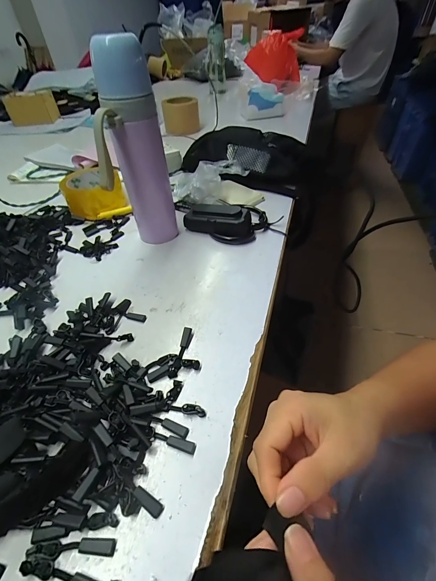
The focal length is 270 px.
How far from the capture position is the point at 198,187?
0.492 metres

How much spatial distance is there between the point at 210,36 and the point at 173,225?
3.409ft

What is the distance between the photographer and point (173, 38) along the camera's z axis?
56.04 inches

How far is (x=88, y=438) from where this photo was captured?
0.764 ft

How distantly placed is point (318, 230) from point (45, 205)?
2.079 feet

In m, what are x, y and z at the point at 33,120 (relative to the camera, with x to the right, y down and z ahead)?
(-0.627, -0.579, 0.933)

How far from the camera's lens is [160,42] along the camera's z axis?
1485 mm

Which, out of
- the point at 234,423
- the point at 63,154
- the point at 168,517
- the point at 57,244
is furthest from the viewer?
the point at 63,154

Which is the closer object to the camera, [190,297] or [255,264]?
[190,297]

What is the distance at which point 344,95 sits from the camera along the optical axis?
5.326 ft

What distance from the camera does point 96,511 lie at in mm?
207

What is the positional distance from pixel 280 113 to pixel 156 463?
1.028 meters

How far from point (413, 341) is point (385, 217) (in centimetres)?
125.1

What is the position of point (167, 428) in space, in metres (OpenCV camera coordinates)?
(-0.045, 0.123, 0.245)

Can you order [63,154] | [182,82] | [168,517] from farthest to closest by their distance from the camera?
[182,82] > [63,154] > [168,517]

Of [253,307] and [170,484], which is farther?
[253,307]

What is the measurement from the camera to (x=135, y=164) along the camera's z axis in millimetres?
360

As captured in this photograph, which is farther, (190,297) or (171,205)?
(171,205)

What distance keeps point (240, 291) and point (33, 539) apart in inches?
11.52

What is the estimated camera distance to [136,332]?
1.059 feet

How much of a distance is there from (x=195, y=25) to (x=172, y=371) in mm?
1870

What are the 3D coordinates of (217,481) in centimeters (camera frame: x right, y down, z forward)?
(-0.1, 15.2, 21.8)

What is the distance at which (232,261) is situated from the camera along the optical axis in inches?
15.97
